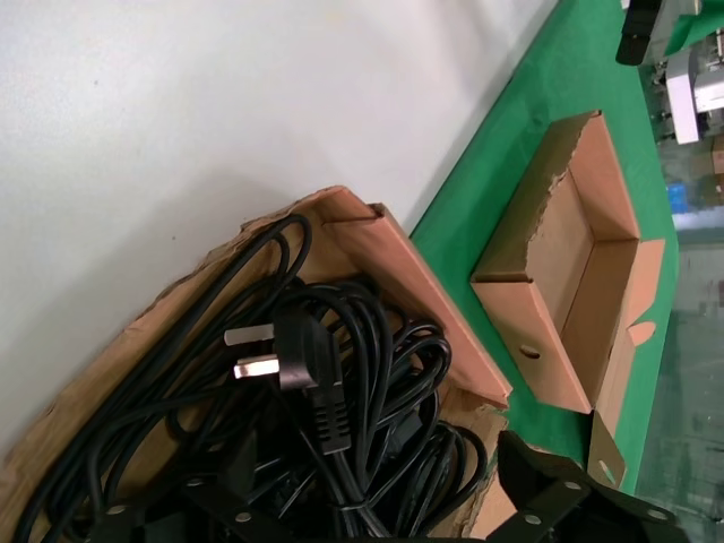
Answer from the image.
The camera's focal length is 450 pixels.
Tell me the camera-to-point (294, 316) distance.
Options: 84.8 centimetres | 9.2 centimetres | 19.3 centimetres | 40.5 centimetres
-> 19.3 centimetres
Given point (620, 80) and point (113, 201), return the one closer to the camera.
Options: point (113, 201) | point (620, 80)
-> point (113, 201)
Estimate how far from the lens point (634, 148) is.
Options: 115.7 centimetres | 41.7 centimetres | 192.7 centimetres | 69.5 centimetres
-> 69.5 centimetres
